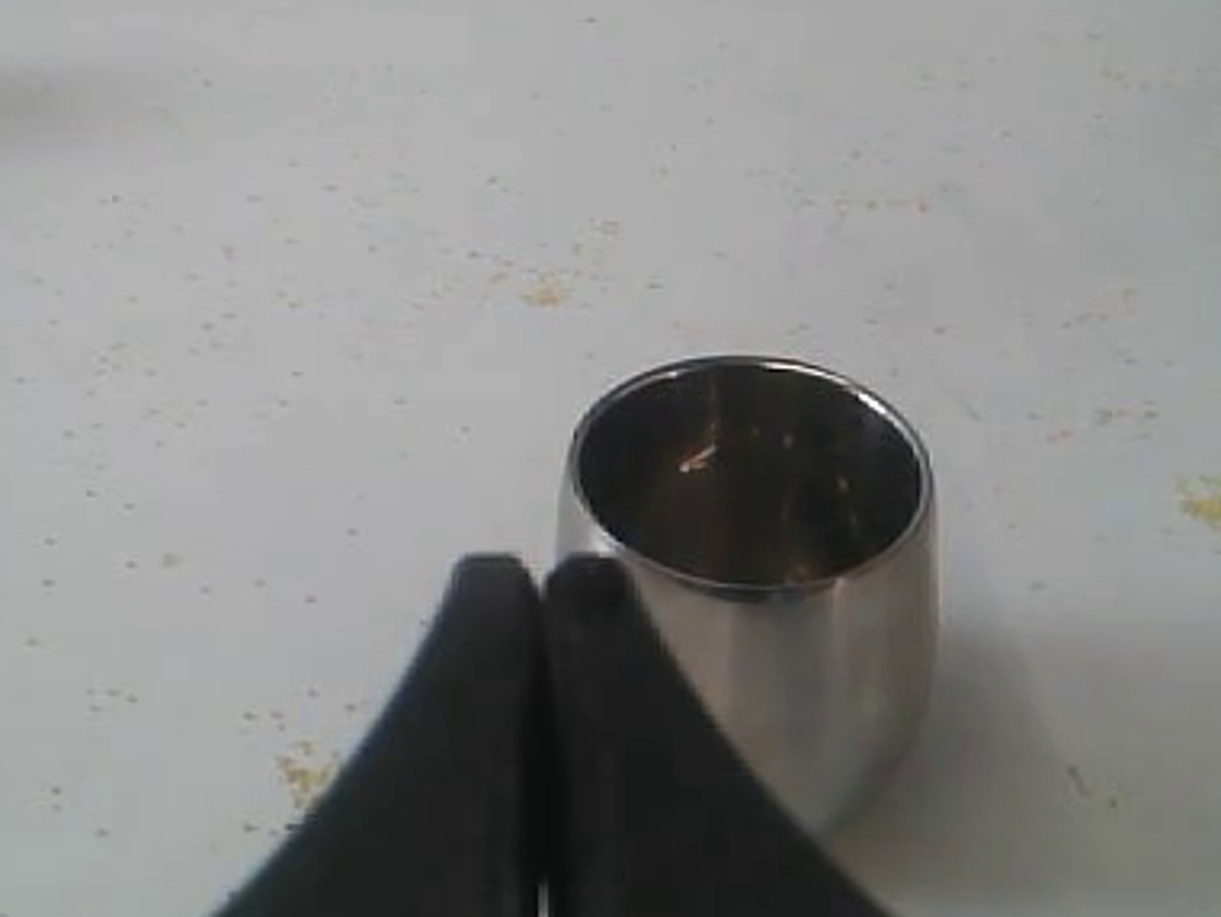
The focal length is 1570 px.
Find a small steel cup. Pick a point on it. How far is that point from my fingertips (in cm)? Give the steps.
Where the fingertips would meet: at (541, 671), depth ≈ 12.0 cm
Small steel cup: at (761, 495), depth ≈ 32.9 cm
Ahead = object depth - fingertip depth = 32.9 - 12.0 = 20.9 cm
Right of the fingertips ≈ 4.9 cm
Down from the fingertips ≈ 1.9 cm
Total distance = sqrt(ahead^2 + right^2 + down^2) = sqrt(20.9^2 + 4.9^2 + 1.9^2) = 21.6 cm
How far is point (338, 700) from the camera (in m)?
0.34
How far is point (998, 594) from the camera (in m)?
0.36
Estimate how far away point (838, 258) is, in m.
0.48
